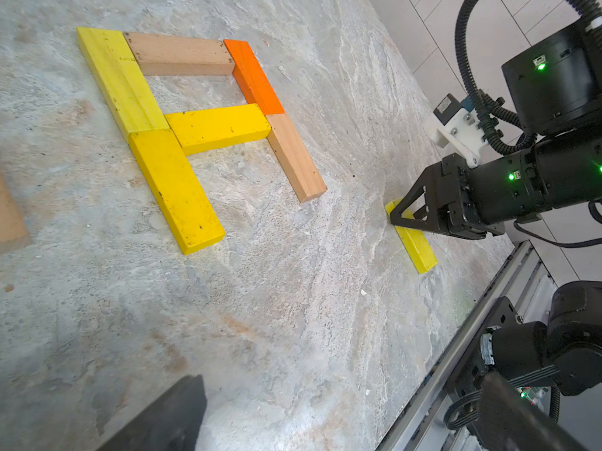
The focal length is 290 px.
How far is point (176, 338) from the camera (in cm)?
18.9
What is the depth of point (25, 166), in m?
0.180
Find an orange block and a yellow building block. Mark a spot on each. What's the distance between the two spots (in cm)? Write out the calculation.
Orange block: pixel (249, 75), depth ≈ 30.3 cm
Yellow building block: pixel (104, 46), depth ≈ 22.5 cm
Gap in the image plane ≈ 8.8 cm
Depth gap = 30.3 - 22.5 = 7.8 cm
Distance = √(gap in the image plane² + depth gap²) = √(8.8² + 7.8²) = 11.8 cm
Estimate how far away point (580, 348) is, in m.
0.258
